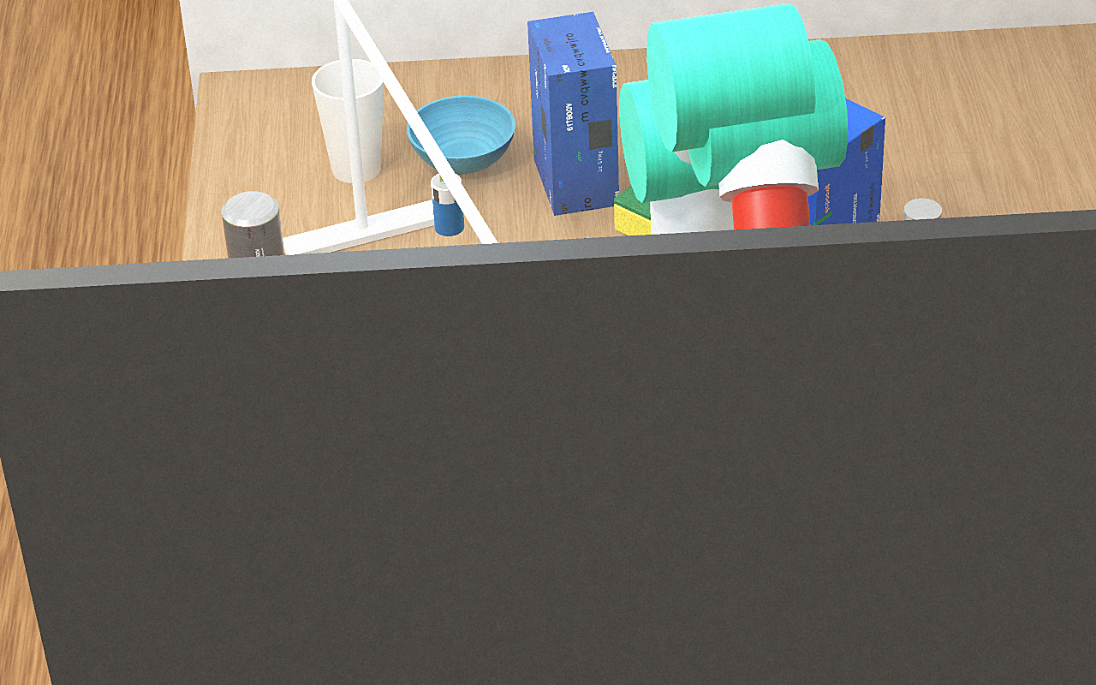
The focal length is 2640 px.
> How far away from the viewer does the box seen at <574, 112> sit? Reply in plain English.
It's 2.55 m away.
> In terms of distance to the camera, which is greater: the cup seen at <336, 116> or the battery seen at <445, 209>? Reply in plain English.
The cup, by depth.
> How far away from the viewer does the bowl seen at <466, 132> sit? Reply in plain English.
Roughly 2.73 m.
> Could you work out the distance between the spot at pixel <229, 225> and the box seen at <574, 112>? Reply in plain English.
About 0.36 m apart.
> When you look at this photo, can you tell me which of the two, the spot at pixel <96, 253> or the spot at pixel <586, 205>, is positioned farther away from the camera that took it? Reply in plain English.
The farther one is the spot at pixel <96, 253>.
